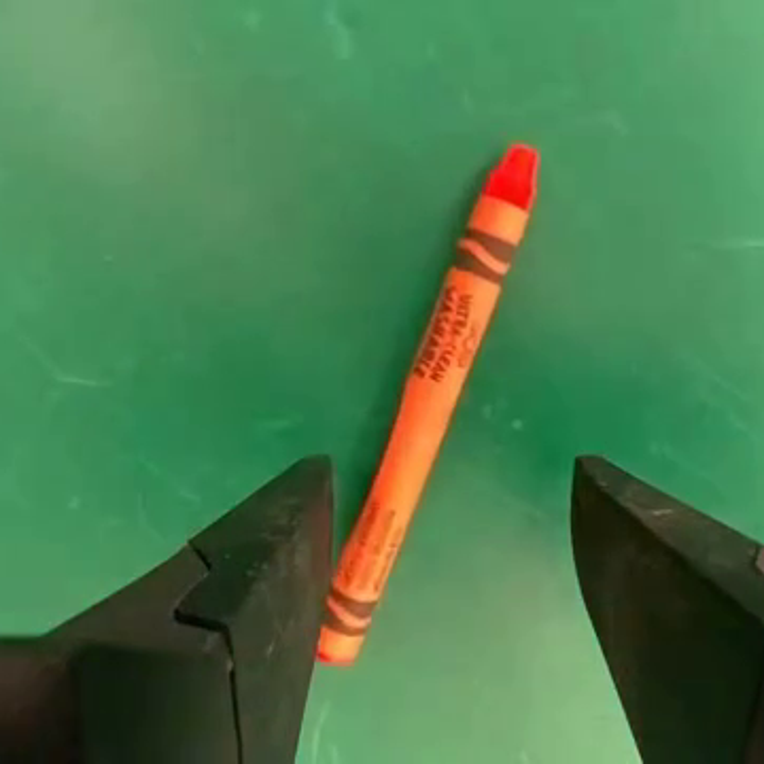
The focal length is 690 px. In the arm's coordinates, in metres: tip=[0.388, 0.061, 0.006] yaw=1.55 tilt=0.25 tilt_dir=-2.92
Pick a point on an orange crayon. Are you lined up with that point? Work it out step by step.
Orange crayon: pixel (438, 404)
Where the gripper would land: (467, 480)
Gap right in the picture ≈ -0.005 m
Gap up in the picture ≈ 0.014 m
Picture right, in the arm's axes = (cos(yaw), sin(yaw)) = (cos(1.55), sin(1.55)) = (0.021, 1.000)
Picture up, in the arm's axes = (-sin(yaw), cos(yaw)) = (-1.000, 0.021)
Move = gap right * picture right + gap up * picture up = -0.005 * (0.021, 1.000) + 0.014 * (-1.000, 0.021) = (-0.014, -0.005) m
Goal = tip + move = (0.388, 0.061) + (-0.014, -0.005) = (0.374, 0.056) m
Length of the move = sqrt((-0.014)^2 + (-0.005)^2) = 0.015 m
Lined up (within 0.02 m)? 0.015 < 0.02, so yes
